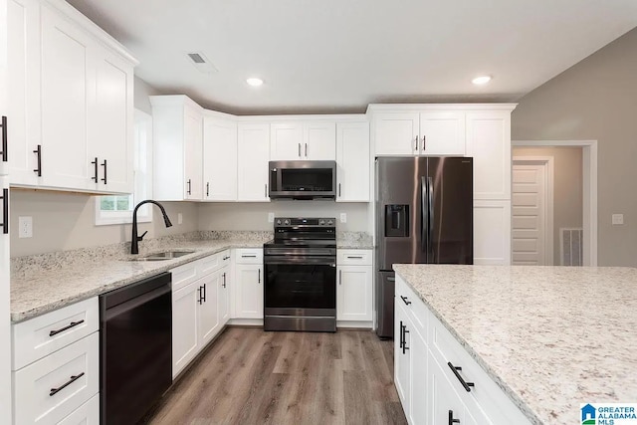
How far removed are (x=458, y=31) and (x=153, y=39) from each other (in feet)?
6.79

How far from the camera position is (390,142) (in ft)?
10.6

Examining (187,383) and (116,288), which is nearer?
(116,288)

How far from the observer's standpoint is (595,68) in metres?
3.85

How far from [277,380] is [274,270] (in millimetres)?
1142

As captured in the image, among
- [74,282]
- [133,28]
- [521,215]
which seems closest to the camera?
[74,282]

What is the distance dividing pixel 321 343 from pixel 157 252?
5.71 feet

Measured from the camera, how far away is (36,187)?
4.91 ft

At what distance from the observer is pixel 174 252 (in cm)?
287

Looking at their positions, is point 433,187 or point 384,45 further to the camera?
point 433,187

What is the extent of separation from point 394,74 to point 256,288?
252 centimetres

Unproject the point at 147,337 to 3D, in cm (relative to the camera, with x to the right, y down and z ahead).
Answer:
(-100, 73, 183)

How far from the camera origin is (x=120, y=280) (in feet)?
5.34

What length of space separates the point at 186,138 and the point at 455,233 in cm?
278

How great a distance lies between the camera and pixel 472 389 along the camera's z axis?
0.88 meters

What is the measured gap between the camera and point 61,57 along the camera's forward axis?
5.23 feet

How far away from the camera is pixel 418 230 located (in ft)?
9.99

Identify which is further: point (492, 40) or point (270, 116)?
point (270, 116)

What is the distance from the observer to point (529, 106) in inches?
151

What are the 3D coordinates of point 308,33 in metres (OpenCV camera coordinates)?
(-0.07, -1.20, 2.09)

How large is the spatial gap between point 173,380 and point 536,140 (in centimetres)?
454

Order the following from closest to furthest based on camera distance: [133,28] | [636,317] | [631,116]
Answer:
[636,317] → [133,28] → [631,116]

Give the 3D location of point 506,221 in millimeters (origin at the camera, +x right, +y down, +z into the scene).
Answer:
(1917, 92, 3199)
